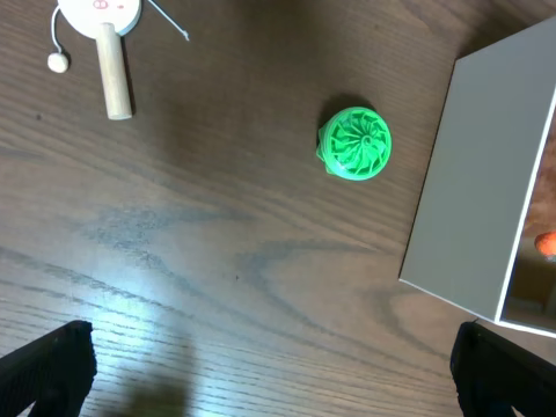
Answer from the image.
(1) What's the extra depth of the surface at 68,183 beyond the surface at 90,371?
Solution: Roughly 0.151 metres.
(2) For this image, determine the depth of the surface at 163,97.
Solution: Roughly 0.258 metres.
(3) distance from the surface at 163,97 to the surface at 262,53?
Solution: Roughly 0.078 metres.
